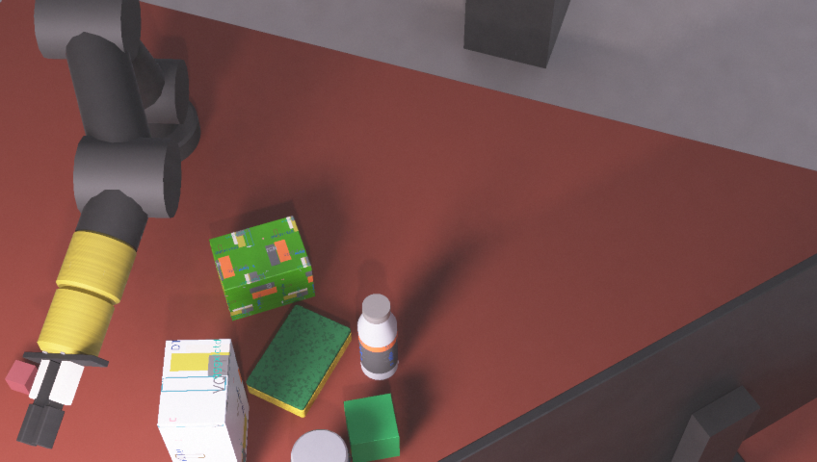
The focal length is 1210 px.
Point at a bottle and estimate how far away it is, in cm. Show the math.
Position in the image: (378, 338)
Edges: (358, 338), (397, 335)
Span in the image = sqrt((397 - 358)^2 + (338 - 335)^2) = 39 px
Real span ≈ 4.2 cm
Distance = focal length * real span / span in the image = 1210 * 4.2 / 39 = 130.3 cm
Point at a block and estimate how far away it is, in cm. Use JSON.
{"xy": [21, 376], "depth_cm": 134.9}
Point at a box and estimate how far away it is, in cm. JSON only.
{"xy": [203, 402], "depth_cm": 118.2}
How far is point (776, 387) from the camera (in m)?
1.129
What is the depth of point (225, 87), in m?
1.616
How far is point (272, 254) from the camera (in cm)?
138.3
